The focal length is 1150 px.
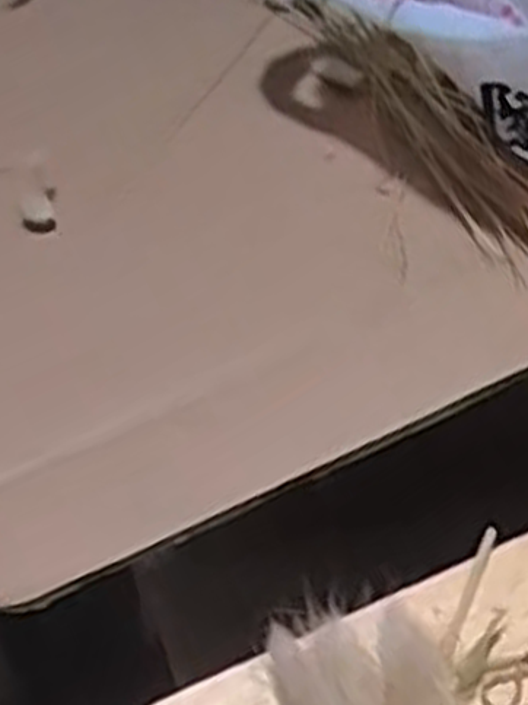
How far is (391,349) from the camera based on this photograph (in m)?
0.50

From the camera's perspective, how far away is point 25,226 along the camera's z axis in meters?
0.60

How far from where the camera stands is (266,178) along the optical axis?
62.6cm

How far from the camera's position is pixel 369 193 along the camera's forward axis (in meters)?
0.59

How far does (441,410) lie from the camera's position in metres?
0.48

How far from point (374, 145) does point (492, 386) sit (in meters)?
0.18

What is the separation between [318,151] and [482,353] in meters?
0.18

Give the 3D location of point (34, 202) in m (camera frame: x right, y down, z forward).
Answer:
(-0.117, -0.077, 0.590)

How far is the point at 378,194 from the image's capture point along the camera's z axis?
1.922 feet

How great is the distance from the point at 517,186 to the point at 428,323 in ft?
0.31

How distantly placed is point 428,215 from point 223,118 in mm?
157

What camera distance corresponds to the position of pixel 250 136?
0.65m

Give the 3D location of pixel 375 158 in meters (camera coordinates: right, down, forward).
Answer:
(0.059, -0.103, 0.606)

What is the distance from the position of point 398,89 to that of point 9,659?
57.9 cm

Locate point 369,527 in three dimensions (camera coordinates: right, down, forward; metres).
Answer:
(0.066, 0.108, 0.722)

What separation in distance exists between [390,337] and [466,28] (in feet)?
0.46

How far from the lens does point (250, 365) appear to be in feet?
1.66

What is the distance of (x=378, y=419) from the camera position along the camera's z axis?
47.1cm
